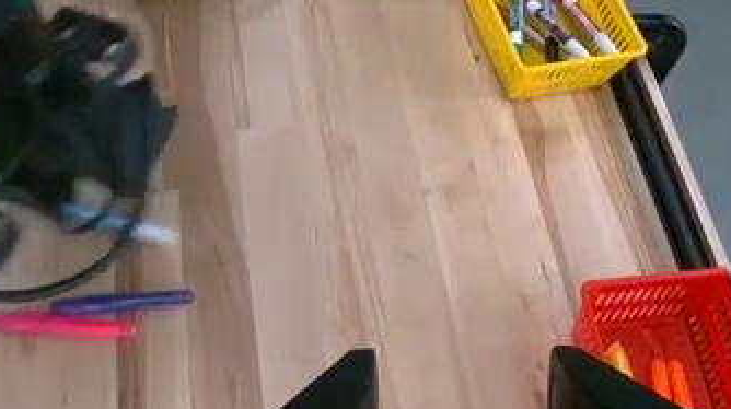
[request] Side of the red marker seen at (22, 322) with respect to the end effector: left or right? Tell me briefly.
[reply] Should be left.
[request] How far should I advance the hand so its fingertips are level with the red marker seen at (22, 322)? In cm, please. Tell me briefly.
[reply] About 30.2 cm, forward only.
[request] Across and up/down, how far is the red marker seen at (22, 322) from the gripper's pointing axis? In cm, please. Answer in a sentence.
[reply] Move the gripper 24.8 cm left and 14.0 cm down.
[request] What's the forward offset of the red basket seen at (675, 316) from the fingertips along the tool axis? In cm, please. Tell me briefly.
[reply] Roughly 36.7 cm ahead of the tips.
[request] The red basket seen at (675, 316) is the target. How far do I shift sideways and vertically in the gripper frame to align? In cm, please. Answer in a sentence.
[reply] Shift 18.5 cm right and 16.6 cm down.
